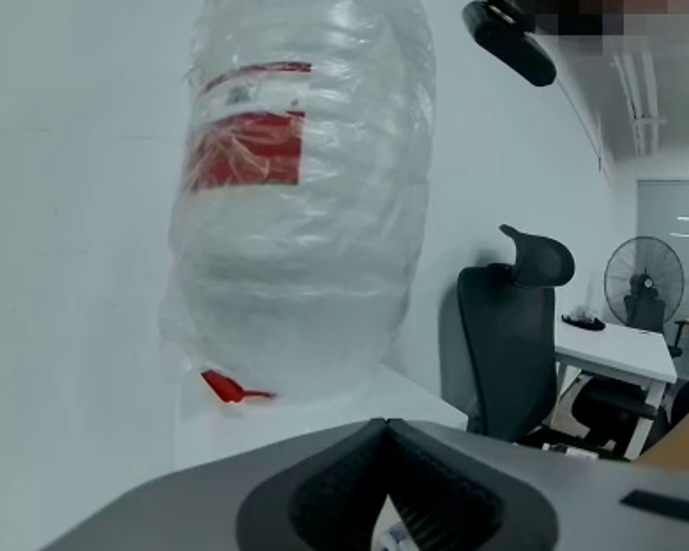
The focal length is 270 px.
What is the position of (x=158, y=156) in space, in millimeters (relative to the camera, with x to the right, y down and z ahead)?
(-239, -152, 296)

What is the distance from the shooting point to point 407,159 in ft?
0.641

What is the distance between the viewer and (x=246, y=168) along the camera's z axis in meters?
0.164

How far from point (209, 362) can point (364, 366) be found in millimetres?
133

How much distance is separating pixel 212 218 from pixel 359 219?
10.1 centimetres

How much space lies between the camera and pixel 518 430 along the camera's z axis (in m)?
0.584

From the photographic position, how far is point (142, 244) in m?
0.298

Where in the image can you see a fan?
(645,276)

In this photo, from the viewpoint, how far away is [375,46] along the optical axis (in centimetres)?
16.3

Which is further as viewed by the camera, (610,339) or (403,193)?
(610,339)

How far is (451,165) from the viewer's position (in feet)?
1.876

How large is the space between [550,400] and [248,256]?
0.961 metres

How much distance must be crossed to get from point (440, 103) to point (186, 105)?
20.55 inches

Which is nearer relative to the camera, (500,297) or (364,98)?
(364,98)

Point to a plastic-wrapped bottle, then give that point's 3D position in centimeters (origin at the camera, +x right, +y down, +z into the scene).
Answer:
(301,163), at (-2.8, -7.2, 16.5)

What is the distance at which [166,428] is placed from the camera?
0.319 meters

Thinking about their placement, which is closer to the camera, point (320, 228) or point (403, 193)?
point (320, 228)

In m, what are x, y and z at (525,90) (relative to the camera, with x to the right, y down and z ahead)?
(0.667, -0.729, 0.771)

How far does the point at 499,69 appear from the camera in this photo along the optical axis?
66.7 centimetres
